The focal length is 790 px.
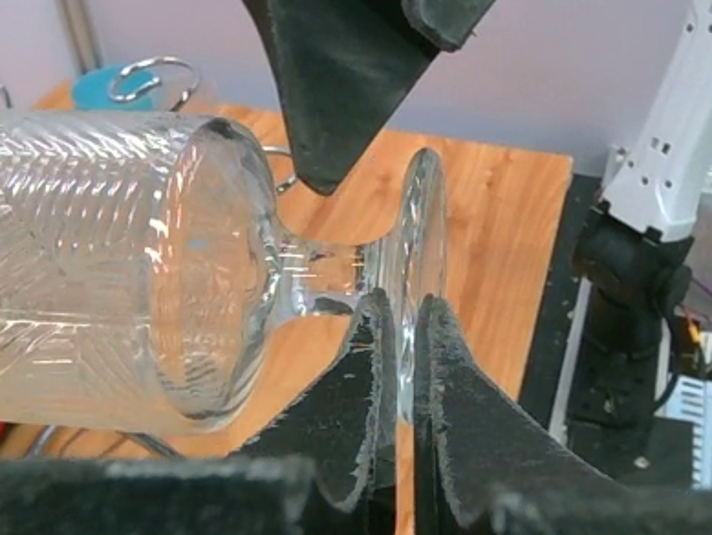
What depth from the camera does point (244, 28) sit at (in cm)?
100.9

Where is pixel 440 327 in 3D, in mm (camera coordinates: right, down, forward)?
(13, 9, 122)

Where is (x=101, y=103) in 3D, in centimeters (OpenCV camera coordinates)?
(-24.8, -16.1, 78.6)

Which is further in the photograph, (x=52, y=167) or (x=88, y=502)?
(x=52, y=167)

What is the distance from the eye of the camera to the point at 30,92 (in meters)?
1.064

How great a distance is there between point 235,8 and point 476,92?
1.068 feet

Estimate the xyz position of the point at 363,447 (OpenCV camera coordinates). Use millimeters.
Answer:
(1, 18, 81)

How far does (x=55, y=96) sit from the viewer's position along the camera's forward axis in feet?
3.560

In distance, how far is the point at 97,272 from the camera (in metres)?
0.142

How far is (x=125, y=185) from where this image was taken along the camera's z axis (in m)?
0.145

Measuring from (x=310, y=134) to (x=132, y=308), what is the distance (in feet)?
0.370

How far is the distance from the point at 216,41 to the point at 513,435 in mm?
1026

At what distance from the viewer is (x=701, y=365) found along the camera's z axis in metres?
0.685

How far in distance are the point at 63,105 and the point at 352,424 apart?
1073 mm

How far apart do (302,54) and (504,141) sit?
2.466ft

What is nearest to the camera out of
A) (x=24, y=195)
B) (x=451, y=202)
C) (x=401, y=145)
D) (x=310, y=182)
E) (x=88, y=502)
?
(x=88, y=502)

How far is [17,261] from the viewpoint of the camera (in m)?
0.146

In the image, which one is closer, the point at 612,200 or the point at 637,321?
the point at 612,200

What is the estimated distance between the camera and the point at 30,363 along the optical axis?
149 millimetres

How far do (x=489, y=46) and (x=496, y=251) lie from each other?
25.4cm

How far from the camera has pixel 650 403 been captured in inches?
25.70

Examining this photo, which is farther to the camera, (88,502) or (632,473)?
(632,473)

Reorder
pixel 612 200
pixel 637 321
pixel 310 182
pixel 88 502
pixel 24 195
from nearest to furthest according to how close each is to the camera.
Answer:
pixel 88 502 < pixel 24 195 < pixel 310 182 < pixel 612 200 < pixel 637 321
